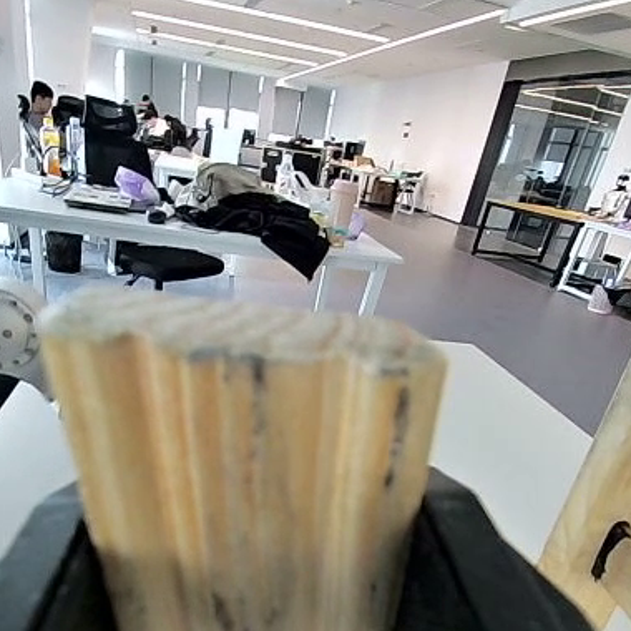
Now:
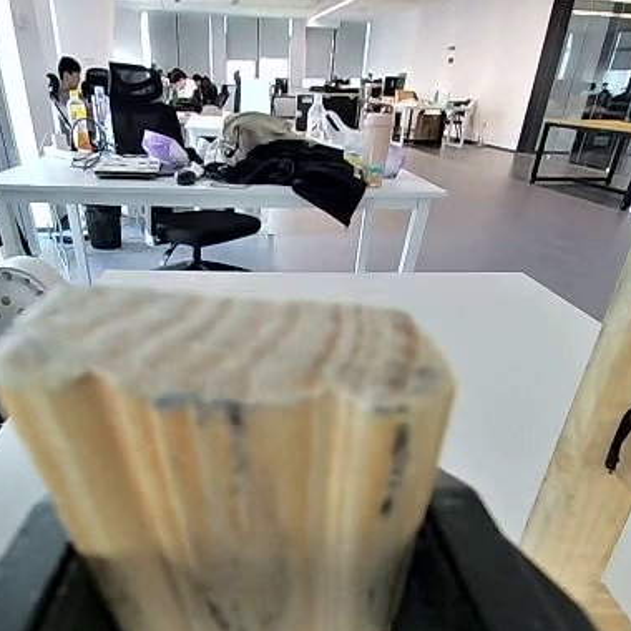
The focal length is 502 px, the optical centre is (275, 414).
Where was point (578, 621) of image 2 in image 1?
on the gripper
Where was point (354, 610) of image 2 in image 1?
on the gripper
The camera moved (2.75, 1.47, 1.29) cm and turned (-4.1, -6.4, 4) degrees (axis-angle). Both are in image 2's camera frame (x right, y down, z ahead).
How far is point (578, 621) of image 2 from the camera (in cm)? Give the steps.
Same point in image 1: it moves with the camera, so can't triangulate
Estimated depth ~ 5.9 cm
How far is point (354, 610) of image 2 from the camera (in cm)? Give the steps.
Same point in image 1: it moves with the camera, so can't triangulate
Estimated depth ~ 7.1 cm
